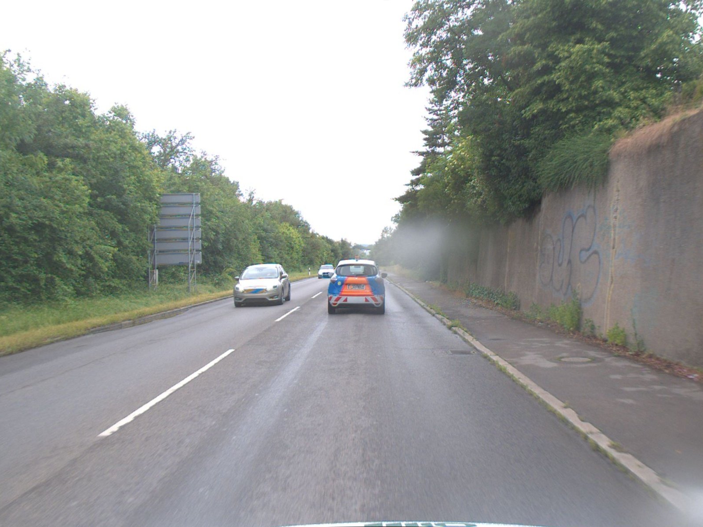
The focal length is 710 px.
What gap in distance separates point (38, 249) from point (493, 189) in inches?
569

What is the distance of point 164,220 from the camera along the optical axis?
116ft

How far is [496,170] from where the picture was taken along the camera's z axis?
19.3 m

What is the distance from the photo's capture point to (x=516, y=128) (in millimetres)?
17573

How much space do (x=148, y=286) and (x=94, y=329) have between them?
18631mm

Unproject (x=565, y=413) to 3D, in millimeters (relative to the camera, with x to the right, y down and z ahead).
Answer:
(2111, 1405, 6910)

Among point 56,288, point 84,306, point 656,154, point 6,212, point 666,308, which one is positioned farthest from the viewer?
point 56,288

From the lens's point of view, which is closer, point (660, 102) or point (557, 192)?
point (660, 102)

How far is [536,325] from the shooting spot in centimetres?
1570

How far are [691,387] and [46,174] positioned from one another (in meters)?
21.1

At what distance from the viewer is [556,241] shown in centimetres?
1605

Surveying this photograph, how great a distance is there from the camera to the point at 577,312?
44.9 feet

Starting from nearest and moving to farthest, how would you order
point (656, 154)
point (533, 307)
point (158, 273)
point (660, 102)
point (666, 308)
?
point (666, 308) < point (656, 154) < point (660, 102) < point (533, 307) < point (158, 273)

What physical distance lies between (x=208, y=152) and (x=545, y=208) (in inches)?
1587

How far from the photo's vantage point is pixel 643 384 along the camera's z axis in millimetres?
8181

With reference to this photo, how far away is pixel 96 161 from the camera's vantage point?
3169cm

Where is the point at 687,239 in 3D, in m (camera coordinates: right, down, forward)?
(4.53, -0.31, 9.37)

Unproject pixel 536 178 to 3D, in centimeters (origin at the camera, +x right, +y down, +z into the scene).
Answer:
(465, -203, 1765)

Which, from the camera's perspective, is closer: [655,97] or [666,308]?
[666,308]

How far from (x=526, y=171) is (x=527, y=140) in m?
0.90

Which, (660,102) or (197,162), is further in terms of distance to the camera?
(197,162)

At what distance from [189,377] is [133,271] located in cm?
2469

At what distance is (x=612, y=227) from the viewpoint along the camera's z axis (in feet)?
40.4
